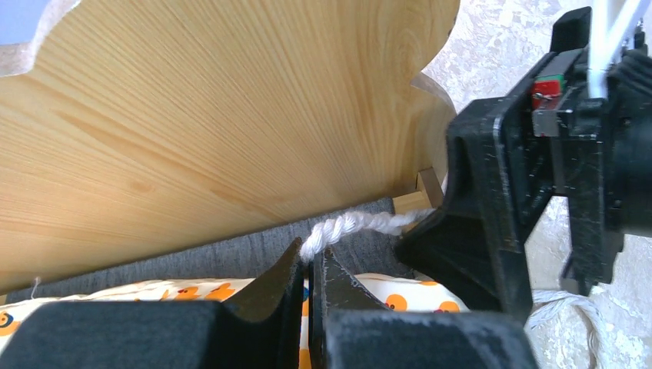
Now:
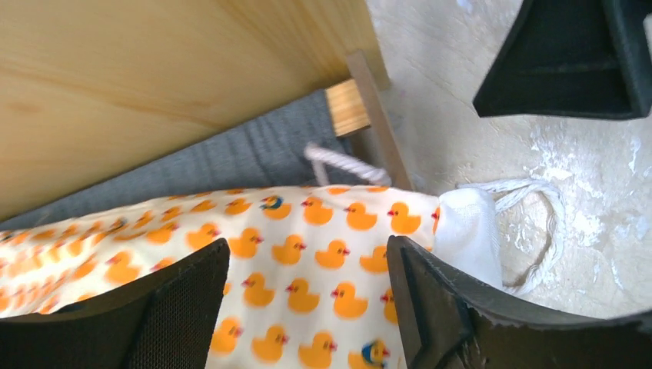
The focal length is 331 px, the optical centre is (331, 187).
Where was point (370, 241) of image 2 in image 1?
hidden
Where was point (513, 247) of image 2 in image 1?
[555, 365]
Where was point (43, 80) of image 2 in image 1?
[178, 167]
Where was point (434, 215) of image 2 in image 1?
hidden
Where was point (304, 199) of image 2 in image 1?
hidden
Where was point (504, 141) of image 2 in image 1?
[535, 253]
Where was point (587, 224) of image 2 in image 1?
[631, 345]
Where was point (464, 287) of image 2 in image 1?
on the gripper
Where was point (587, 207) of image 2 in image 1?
[627, 326]
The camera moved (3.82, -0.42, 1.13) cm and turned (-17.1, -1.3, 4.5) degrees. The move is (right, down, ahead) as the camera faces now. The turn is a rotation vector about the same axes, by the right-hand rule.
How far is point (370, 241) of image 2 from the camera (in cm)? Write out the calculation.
Same point in image 1: hidden, so can't triangulate
Depth by eye ≈ 15.4 cm
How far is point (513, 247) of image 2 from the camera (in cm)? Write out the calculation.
Same point in image 1: (555, 365)
Lens distortion: small
Corrected for the turn = (555, 365) rotated by (17.1, 1.3, -4.5) degrees = (552, 238)
Disparity in x = 552 − 513 = 39 px
Pixels from centre = 552 − 331 = 221 px
Depth = (focal length × move right − pixels from centre × move ahead) / disparity = (331 × 3.82 − 221 × 1.13) / 39 = (1264.42 − 249.73) / 39 = 1014.69 / 39 = 26.0 cm
